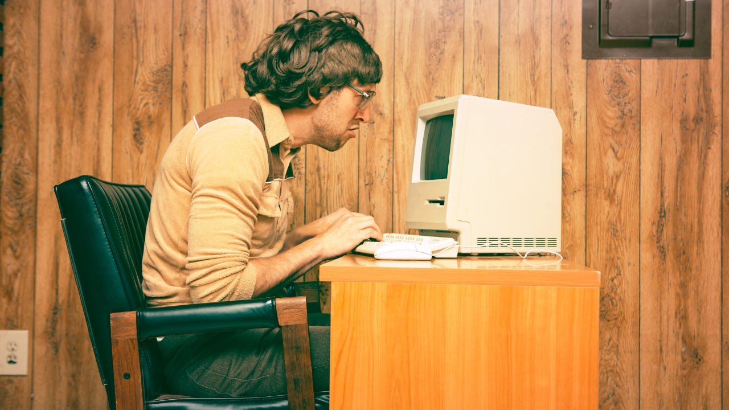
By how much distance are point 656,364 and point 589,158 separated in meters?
0.84

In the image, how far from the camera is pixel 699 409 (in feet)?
6.13

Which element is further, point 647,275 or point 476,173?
point 647,275

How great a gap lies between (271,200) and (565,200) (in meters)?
1.25

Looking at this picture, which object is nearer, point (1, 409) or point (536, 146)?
point (536, 146)

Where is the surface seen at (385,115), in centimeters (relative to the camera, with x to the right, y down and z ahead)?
(8, -36, 193)

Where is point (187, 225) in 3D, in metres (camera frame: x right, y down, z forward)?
(-0.39, 0.04, 1.07)

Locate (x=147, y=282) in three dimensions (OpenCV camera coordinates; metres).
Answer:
(-0.49, 0.17, 1.10)

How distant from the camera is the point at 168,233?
1065 mm

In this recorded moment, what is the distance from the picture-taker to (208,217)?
0.97m

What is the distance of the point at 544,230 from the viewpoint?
1.28 meters

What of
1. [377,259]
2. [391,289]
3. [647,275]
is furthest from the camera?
[647,275]

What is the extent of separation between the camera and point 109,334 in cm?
96

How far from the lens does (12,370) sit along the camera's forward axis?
1.93 metres

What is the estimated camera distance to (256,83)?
1.34 metres

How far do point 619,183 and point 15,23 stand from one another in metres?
2.48

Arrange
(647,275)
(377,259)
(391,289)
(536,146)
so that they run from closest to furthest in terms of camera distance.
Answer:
(391,289) → (377,259) → (536,146) → (647,275)

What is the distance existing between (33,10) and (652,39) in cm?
245

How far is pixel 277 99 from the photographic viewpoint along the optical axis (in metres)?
1.29

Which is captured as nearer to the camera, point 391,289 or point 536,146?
point 391,289

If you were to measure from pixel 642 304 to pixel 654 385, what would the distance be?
1.02ft

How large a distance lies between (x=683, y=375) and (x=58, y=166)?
2.58 meters

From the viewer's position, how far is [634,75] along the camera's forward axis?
6.24 ft
